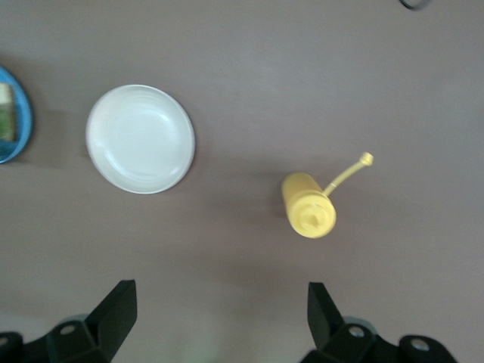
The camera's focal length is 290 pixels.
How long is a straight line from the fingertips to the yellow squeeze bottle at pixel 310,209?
Roughly 25.5 cm.
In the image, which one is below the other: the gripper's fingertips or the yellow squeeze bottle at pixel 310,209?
The gripper's fingertips.
